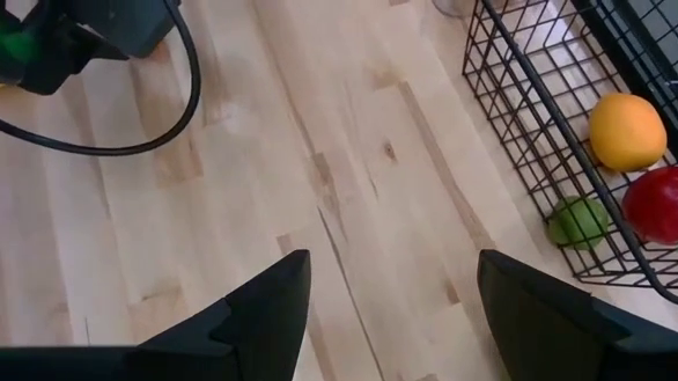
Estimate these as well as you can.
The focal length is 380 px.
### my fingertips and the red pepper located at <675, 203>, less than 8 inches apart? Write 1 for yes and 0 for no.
0

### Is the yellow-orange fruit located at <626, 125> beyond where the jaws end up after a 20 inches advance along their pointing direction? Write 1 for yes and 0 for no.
0

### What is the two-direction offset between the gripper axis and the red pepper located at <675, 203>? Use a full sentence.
To center the red pepper located at <675, 203> on the tool axis, the gripper moves 9.4 inches to the right and 1.9 inches down.

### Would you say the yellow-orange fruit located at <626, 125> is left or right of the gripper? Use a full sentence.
With the gripper as reference, the yellow-orange fruit located at <626, 125> sits to the right.

